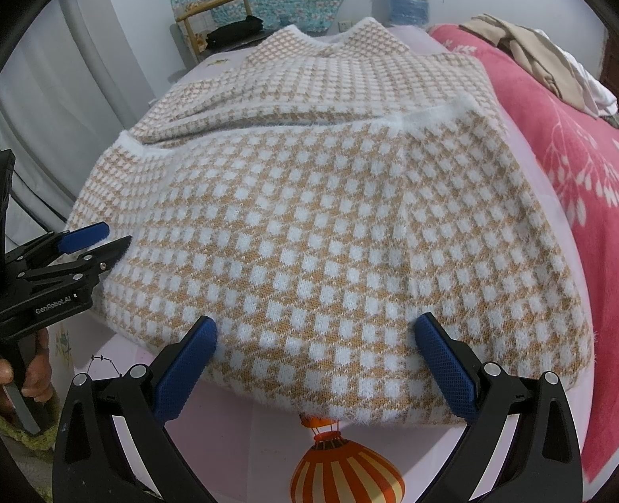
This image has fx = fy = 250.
What's the distance to the spot at pixel <479, 402> from the camera position? Answer in cm. Reply in plain English.
Relative to the camera, the spot at pixel <479, 402> sits at a depth of 5.2 cm.

Estimate how far from the lens the spot at pixel <136, 112> is. Answer in cm. Reply in plain English.
Looking through the camera, the spot at pixel <136, 112> is about 113.1 cm away.

Between the spot at pixel <388, 293> and the spot at pixel <260, 378>, what's the distance? Answer in cm. Reply in plain English.
The 3D distance between the spot at pixel <388, 293> and the spot at pixel <260, 378> comes to 7.4 cm.

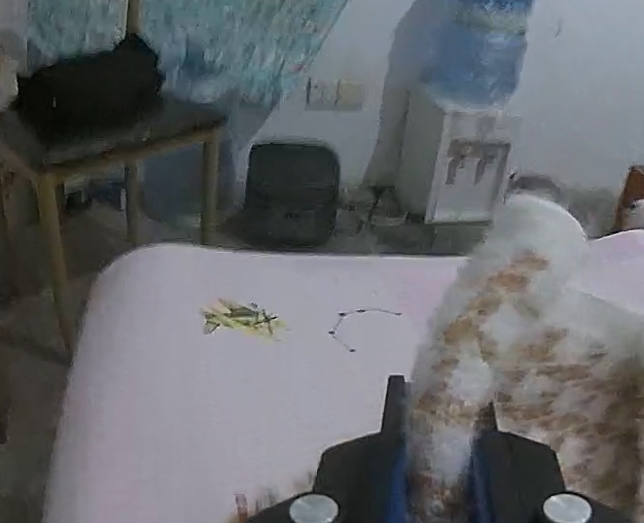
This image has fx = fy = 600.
What's the distance to the spot at pixel <284, 11> from the camera position? Answer in cm. Reply in plain English.
Relative to the camera, the spot at pixel <284, 11> sits at a depth of 152.8 cm.

Estimate how far from the lens the spot at pixel <329, 103> is. Answer in cm. Reply in plain English.
Looking through the camera, the spot at pixel <329, 103> is about 169.3 cm away.

Between the spot at pixel <81, 466> and the spot at pixel <248, 44>, what's the distance? Answer in cm. Reply in plain English.
The 3D distance between the spot at pixel <81, 466> and the spot at pixel <248, 44> comes to 142.4 cm.

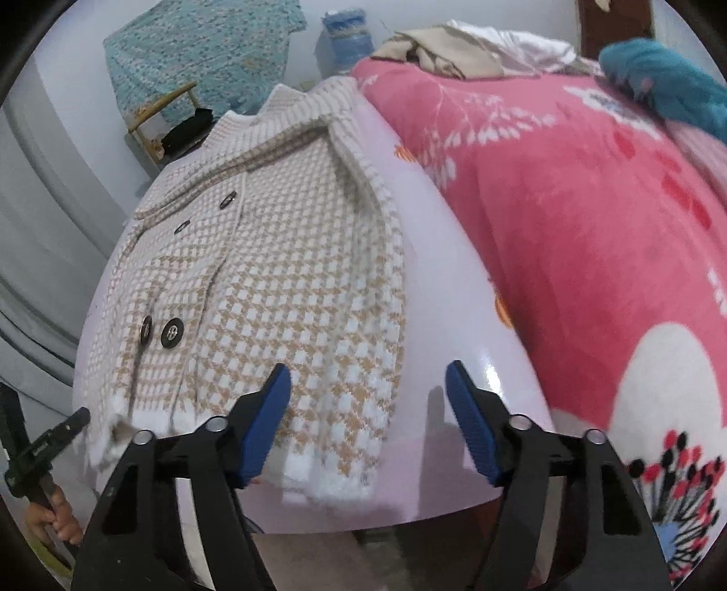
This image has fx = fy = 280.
What's the distance to the spot at pixel <252, 427> from the camera position? Answer in cm. Reply in plain English.
Relative to the camera, the spot at pixel <252, 427> sits at a depth of 7.5 cm.

Estimate how far from the lens the spot at pixel <256, 457> is. Answer in cm. Reply in plain English.
Looking through the camera, the spot at pixel <256, 457> is about 7.1 cm away.

Between the spot at pixel <256, 457> and the spot at pixel <377, 361>, what's the distance? Answer in cm. Reply in plain English.
The 3D distance between the spot at pixel <256, 457> and the spot at pixel <377, 361> comes to 7.6 cm.

